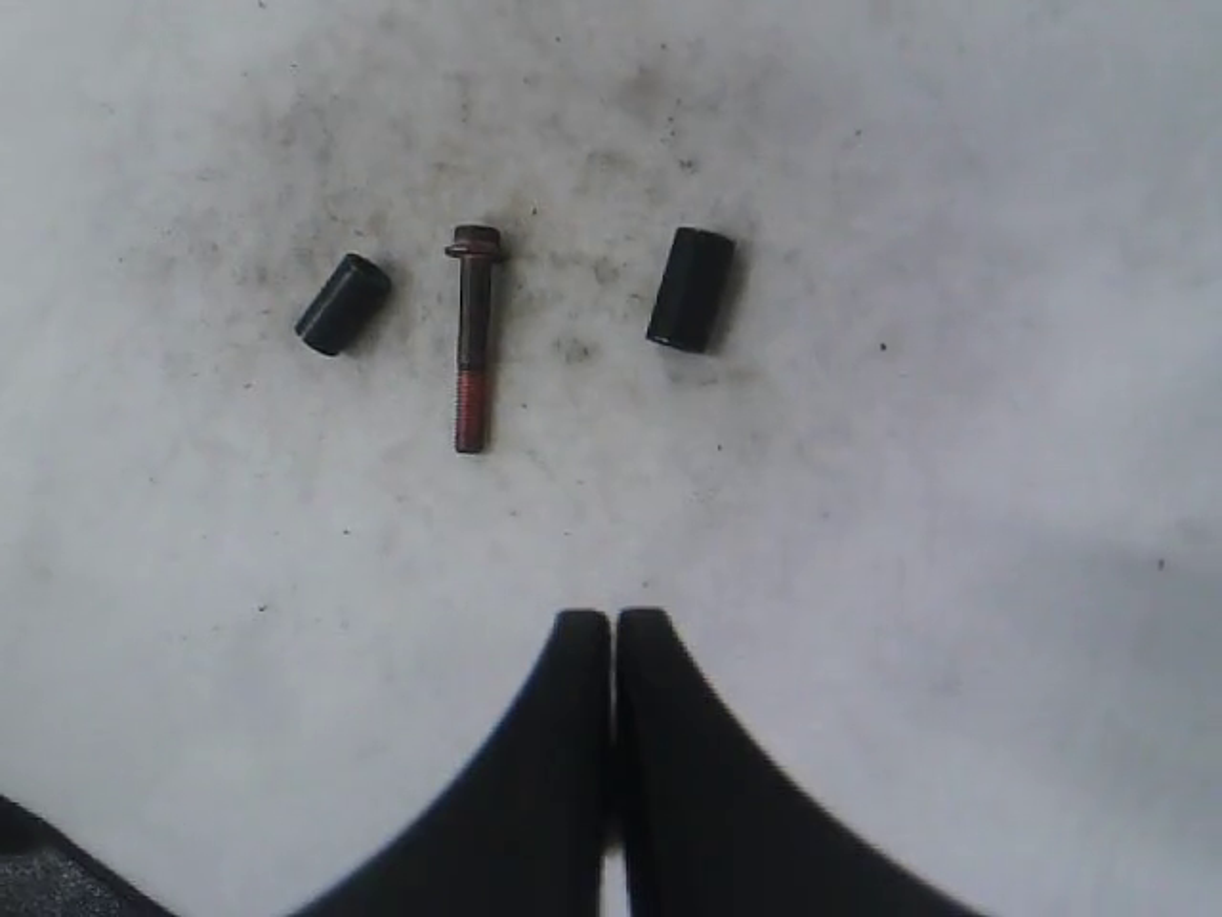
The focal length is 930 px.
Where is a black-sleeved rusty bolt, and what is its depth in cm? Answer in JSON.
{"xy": [478, 243], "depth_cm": 30.0}
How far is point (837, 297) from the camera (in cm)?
25.8
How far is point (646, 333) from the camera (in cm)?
28.4
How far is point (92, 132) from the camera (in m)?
0.415
